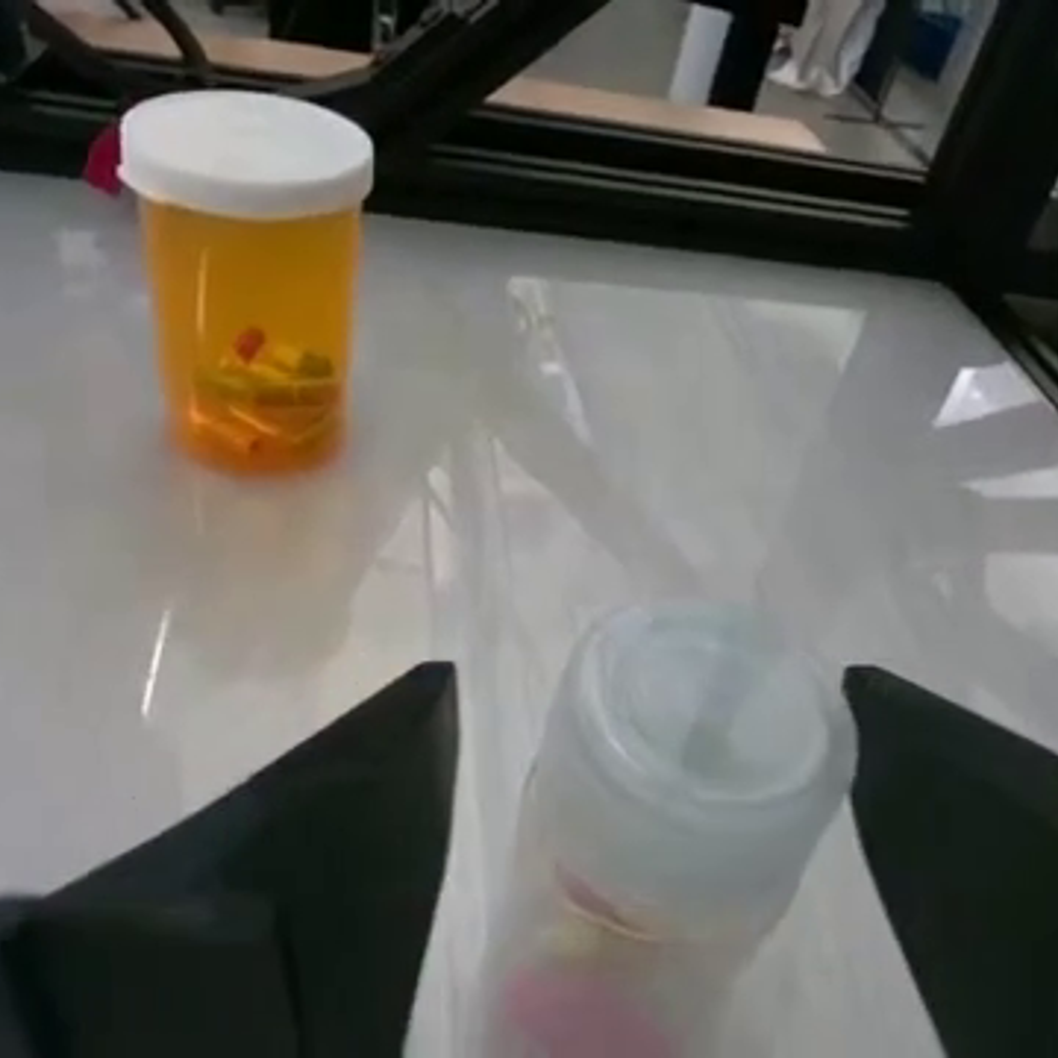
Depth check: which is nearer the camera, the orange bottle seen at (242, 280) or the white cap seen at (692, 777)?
The white cap.

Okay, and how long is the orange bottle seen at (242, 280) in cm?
7.6 cm.

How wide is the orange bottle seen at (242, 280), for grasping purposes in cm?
3.8 cm.

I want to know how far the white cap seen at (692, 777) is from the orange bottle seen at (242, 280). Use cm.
12.7 cm.

